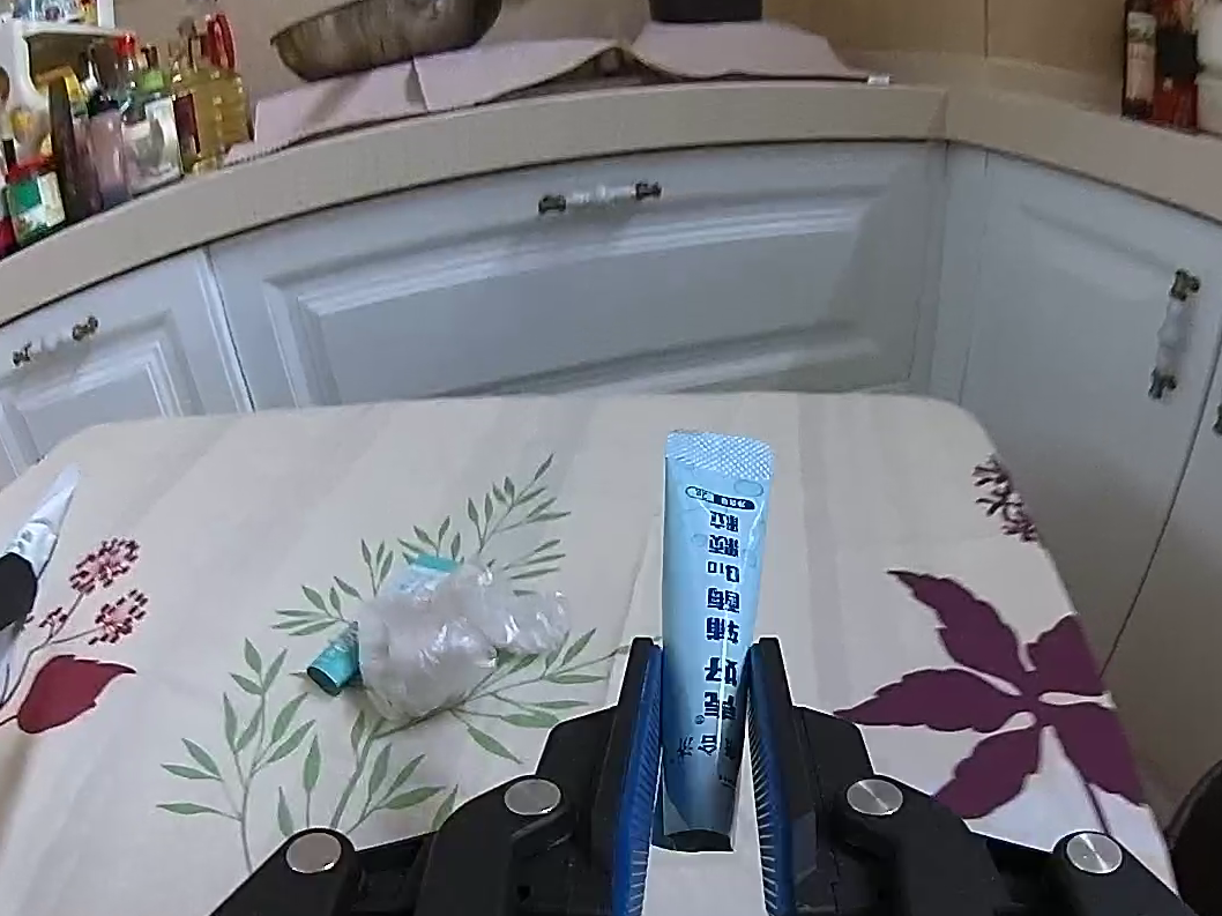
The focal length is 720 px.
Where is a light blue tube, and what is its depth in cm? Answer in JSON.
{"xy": [720, 477], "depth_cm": 14.7}
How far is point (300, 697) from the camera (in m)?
0.242
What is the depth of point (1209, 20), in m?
0.627
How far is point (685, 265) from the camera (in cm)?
72.4
